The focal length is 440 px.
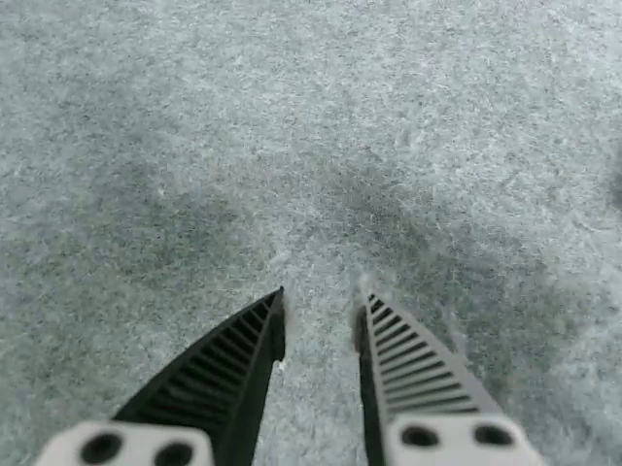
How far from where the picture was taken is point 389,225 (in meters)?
0.25

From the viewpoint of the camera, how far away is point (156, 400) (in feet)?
0.28

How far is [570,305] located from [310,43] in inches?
9.08

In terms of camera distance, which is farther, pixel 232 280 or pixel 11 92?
pixel 11 92

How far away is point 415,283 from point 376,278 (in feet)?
0.07

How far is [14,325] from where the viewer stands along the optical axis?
22.8cm

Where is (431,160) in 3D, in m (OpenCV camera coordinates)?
(0.074, -0.044, 0.268)

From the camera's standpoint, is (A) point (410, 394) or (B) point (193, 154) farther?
(B) point (193, 154)

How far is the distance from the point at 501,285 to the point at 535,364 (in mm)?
43

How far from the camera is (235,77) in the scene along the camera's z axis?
0.957 feet

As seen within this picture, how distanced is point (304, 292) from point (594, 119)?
0.717 ft

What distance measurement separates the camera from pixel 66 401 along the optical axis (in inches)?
8.44

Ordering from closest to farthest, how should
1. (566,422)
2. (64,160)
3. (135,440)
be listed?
(135,440), (566,422), (64,160)

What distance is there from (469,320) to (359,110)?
0.15 metres

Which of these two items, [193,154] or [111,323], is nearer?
[111,323]

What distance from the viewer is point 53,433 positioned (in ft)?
0.69

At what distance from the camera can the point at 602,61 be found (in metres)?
0.30

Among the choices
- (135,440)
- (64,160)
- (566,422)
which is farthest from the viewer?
(64,160)

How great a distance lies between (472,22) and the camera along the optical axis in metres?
0.31

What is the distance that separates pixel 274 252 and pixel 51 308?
12.0 centimetres

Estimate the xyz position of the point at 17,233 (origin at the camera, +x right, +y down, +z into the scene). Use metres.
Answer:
(-0.165, 0.001, 0.247)

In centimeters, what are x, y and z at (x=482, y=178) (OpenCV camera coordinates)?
(10.3, -3.3, 26.5)

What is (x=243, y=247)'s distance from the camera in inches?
9.69
